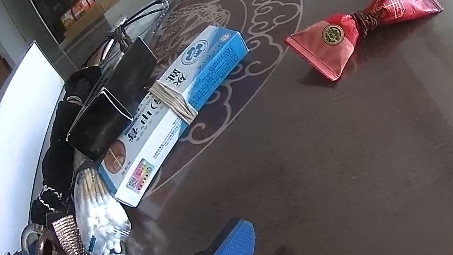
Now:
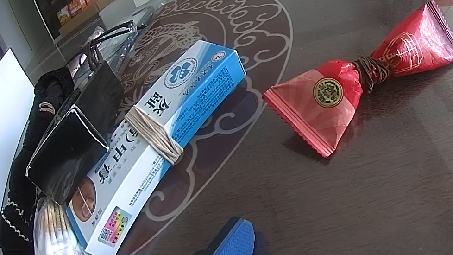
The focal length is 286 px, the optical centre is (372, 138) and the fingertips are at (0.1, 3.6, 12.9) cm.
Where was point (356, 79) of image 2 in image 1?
[353, 25]
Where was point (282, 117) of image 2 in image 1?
[300, 55]
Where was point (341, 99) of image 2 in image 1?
[342, 39]
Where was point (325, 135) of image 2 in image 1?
[332, 66]
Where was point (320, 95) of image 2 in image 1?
[327, 36]
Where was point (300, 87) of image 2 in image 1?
[312, 32]
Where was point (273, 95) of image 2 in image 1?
[292, 40]
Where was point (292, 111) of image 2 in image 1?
[307, 50]
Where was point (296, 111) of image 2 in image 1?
[309, 50]
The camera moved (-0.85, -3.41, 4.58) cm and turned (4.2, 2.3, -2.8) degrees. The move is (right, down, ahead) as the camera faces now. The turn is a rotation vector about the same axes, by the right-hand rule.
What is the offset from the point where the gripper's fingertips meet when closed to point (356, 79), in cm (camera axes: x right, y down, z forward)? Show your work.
Same point in image 1: (353, 25)
Lens distortion: too large to triangulate
Depth by eye ≈ 14.1 cm
Right of the camera = (x − centre x) × depth ÷ focal length = (356 − 372) × 14.1 ÷ 286 = -0.8 cm
Down from the camera = (y − centre y) × depth ÷ focal length = (79 − 138) × 14.1 ÷ 286 = -2.9 cm
Offset = (right, down, depth) − fingertips = (-0.8, -2.9, 14.1) − (0.1, 3.6, 12.9) = (-0.9, -6.5, 1.2) cm
Between the fingers? no
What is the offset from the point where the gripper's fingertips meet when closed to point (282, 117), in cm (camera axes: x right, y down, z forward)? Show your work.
Same point in image 1: (300, 55)
Lens distortion: too large to triangulate
Depth by eye ≈ 13.5 cm
Right of the camera ≈ -4.4 cm
Down from the camera ≈ -1.0 cm
Offset = (right, down, depth) − fingertips = (-4.4, -1.0, 13.5) − (0.1, 3.6, 12.9) = (-4.5, -4.6, 0.6) cm
Between the fingers? no
